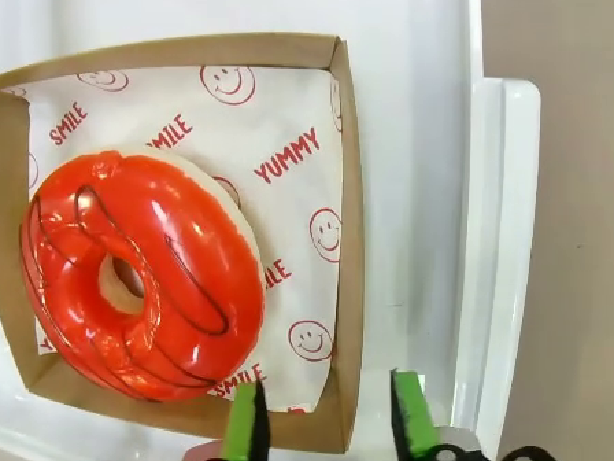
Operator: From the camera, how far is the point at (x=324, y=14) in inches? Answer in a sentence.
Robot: The point at (x=324, y=14) is at a depth of 5.6 inches.
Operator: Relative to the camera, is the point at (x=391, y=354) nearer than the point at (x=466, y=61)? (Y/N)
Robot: N
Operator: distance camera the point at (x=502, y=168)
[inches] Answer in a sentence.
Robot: From the viewpoint of this photo, the point at (x=502, y=168) is 5.1 inches away.
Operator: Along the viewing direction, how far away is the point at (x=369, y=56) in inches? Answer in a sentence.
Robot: The estimated depth of the point at (x=369, y=56) from the camera is 5.6 inches.
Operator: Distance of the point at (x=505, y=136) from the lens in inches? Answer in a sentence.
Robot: The point at (x=505, y=136) is at a depth of 5.0 inches.
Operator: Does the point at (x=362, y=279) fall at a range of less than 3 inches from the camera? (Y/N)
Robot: N
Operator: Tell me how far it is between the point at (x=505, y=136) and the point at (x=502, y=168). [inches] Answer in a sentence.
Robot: Going straight from the point at (x=505, y=136) to the point at (x=502, y=168) covers 0.3 inches.
